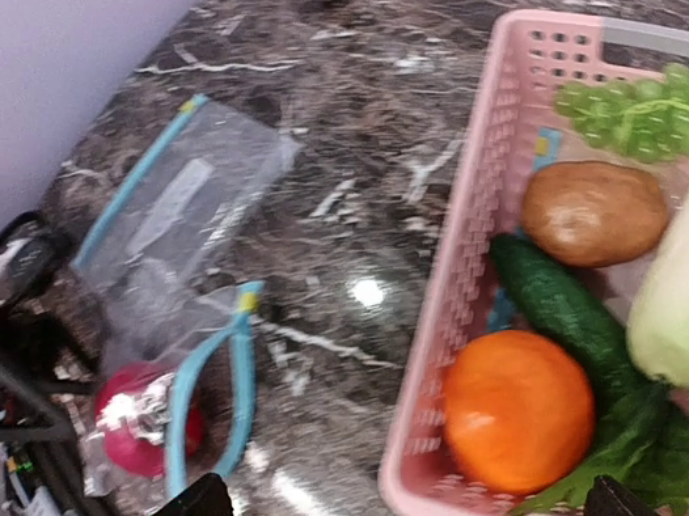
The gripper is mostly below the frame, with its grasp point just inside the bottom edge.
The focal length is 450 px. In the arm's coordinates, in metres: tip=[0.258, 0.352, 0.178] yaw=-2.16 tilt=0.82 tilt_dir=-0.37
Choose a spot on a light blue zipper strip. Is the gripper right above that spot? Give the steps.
Light blue zipper strip: at (100, 228)
Going straight down, the gripper lands at: (464, 468)
Offset right in the picture: about -0.364 m
Offset up in the picture: about 0.198 m
Picture right, in the arm's axes = (cos(yaw), sin(yaw)) = (cos(-2.16), sin(-2.16)) = (-0.556, -0.831)
Picture up, in the arm's axes = (-sin(yaw), cos(yaw)) = (0.831, -0.556)
Move = offset right * picture right + offset up * picture up = -0.364 * (-0.556, -0.831) + 0.198 * (0.831, -0.556) = (0.367, 0.192) m
Target = tip + move = (0.258, 0.352) + (0.367, 0.192) = (0.625, 0.544) m
Length of the move = sqrt(0.367^2 + 0.192^2) = 0.414 m
Lined up (within 0.02 m)? 0.414 >= 0.02, so no
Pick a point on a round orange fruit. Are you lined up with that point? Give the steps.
Round orange fruit: at (519, 398)
Going straight down, the gripper lands at: (464, 468)
Offset right in the picture: about 0.027 m
Offset up in the picture: about 0.031 m
Picture right, in the arm's axes = (cos(yaw), sin(yaw)) = (cos(-2.16), sin(-2.16)) = (-0.556, -0.831)
Picture up, in the arm's axes = (-sin(yaw), cos(yaw)) = (0.831, -0.556)
Move = offset right * picture right + offset up * picture up = 0.027 * (-0.556, -0.831) + 0.031 * (0.831, -0.556) = (0.011, -0.040) m
Target = tip + move = (0.258, 0.352) + (0.011, -0.040) = (0.269, 0.312) m
Length of the move = sqrt(0.011^2 + (-0.040)^2) = 0.041 m
Lined up (within 0.02 m)? 0.041 >= 0.02, so no
